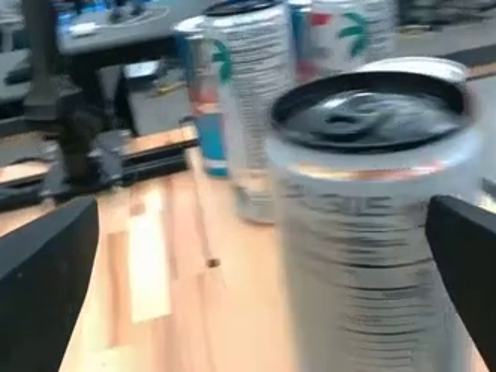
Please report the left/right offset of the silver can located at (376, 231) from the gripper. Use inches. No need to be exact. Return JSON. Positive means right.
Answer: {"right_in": 1}
